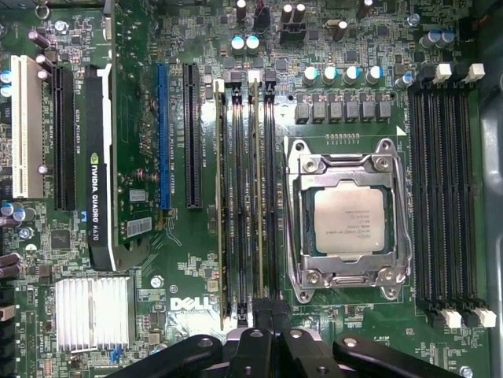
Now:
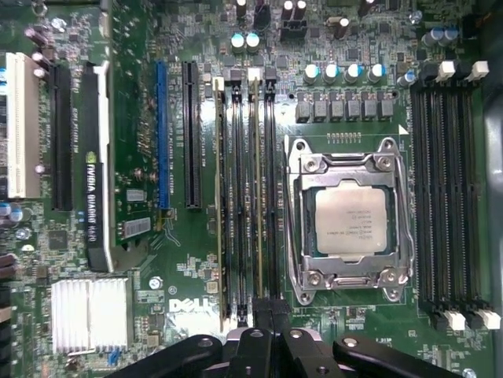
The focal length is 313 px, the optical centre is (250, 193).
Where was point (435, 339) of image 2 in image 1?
[432, 337]
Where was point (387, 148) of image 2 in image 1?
[384, 149]
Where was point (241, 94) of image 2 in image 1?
[241, 95]
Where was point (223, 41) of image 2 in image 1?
[223, 43]
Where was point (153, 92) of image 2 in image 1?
[155, 94]
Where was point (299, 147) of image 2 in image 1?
[298, 148]
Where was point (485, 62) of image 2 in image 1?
[481, 64]
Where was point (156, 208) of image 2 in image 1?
[158, 208]
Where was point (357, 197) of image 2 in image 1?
[355, 197]
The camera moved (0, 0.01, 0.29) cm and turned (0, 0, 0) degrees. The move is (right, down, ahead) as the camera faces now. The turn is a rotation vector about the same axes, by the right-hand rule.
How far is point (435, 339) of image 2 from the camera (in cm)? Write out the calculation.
Match in image 1: (432, 337)
Lens distortion: small
Corrected for the turn = (432, 337) rotated by (0, 0, 0) degrees = (432, 337)
Parallax in x = 432 - 435 = -3 px, too small to triangulate
Depth ≈ 19.5 cm
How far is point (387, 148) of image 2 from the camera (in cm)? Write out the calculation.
Match in image 1: (384, 149)
Lens distortion: small
Corrected for the turn = (384, 149) rotated by (0, 0, 0) degrees = (384, 149)
Parallax in x = 384 - 387 = -3 px, too small to triangulate
Depth ≈ 19.6 cm
